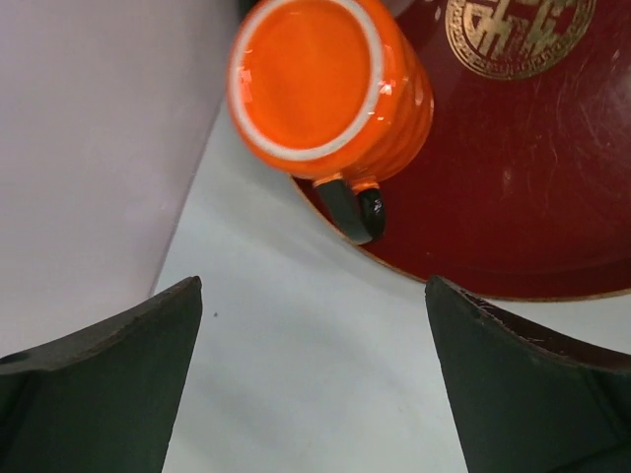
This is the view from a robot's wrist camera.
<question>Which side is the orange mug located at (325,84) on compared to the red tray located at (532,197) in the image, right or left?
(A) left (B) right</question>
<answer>A</answer>
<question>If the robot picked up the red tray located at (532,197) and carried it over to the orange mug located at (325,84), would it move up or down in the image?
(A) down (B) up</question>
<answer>B</answer>
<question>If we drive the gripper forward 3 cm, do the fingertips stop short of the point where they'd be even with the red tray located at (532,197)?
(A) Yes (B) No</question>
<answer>A</answer>
